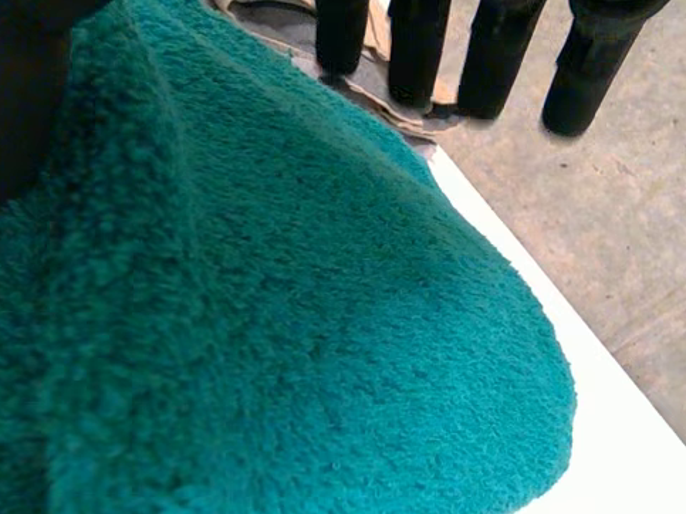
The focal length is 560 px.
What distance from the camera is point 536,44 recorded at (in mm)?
766

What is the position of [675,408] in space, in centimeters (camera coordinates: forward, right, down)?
(57.6, 33.9, 15.5)

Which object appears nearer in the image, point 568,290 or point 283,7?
point 283,7

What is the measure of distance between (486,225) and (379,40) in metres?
0.27

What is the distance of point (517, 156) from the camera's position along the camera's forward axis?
0.75 m

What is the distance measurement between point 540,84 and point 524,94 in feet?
0.07

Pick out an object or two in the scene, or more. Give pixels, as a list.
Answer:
- towel (294,347)

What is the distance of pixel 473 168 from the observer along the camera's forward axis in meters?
0.78

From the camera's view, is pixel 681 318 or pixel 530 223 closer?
pixel 681 318

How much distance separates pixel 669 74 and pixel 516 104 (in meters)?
0.18

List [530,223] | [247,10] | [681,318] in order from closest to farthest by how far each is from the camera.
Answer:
[247,10] < [681,318] < [530,223]

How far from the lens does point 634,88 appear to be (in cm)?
67.4

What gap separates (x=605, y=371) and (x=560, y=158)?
29.6 centimetres

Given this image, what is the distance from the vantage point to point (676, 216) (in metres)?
0.62

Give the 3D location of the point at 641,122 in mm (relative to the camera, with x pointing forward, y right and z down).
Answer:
(660, 341, -153)

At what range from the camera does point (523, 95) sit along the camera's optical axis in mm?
761

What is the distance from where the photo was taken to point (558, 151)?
28.11 inches

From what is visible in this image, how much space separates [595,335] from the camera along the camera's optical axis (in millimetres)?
639
